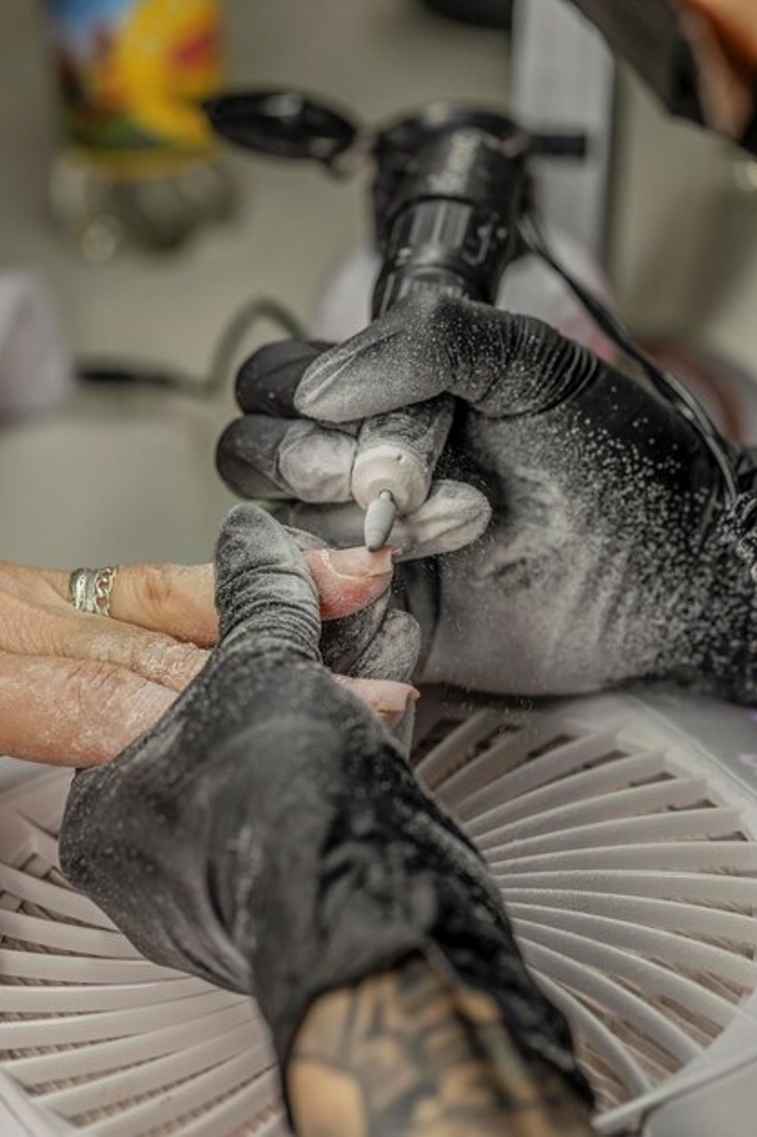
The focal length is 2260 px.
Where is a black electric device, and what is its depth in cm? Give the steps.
Pixel: (414, 237)
Edges: (400, 120), (425, 498)
Apparent size = sqrt((425 - 400)^2 + (498 - 120)^2) = 379 px
True size: about 10.5 cm
Distance = focal length * true size / apparent size = 2260 * 10.5 / 379 = 62.6 cm
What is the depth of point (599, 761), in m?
0.550
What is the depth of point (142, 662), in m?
0.507
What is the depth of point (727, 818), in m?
0.521
